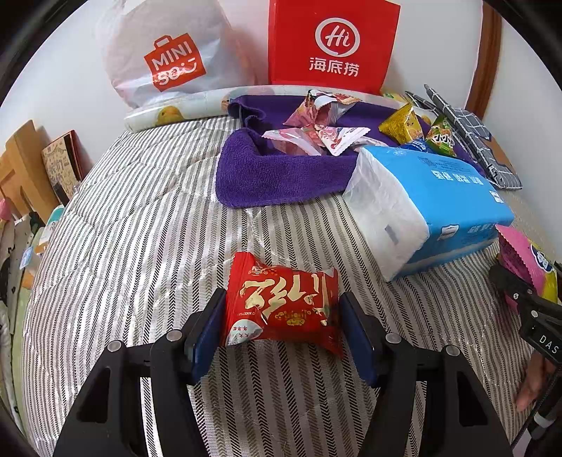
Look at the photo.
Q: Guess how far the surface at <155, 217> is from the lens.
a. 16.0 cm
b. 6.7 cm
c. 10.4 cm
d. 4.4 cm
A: a
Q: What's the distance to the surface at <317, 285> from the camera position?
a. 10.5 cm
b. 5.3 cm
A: a
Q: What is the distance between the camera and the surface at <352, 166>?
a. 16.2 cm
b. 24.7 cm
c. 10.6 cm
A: a
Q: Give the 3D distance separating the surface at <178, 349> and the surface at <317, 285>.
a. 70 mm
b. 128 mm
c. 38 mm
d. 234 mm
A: a
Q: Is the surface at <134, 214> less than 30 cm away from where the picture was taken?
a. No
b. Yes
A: b
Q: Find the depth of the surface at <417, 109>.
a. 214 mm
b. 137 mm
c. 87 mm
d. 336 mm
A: d
